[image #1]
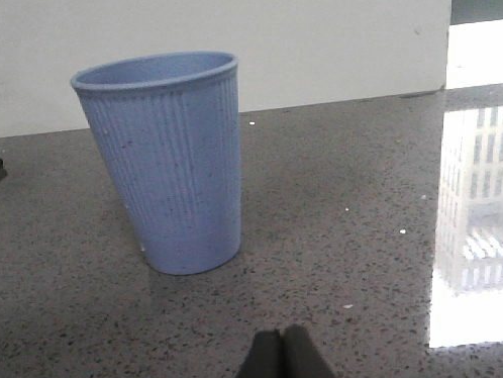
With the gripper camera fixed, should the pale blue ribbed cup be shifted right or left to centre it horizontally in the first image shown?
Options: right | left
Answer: right
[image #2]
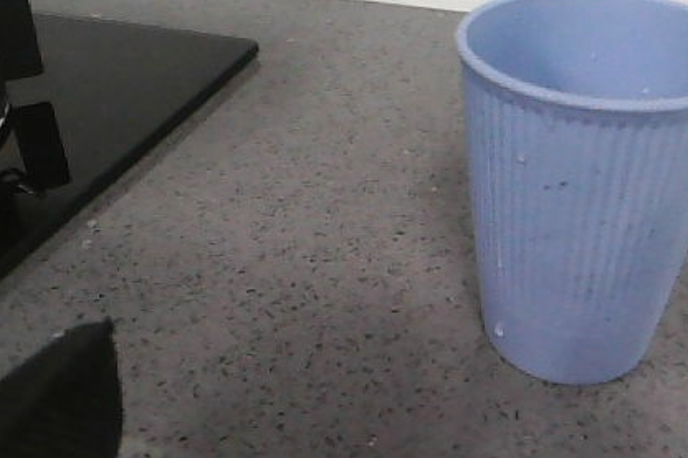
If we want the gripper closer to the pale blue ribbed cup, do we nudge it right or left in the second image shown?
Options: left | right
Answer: right
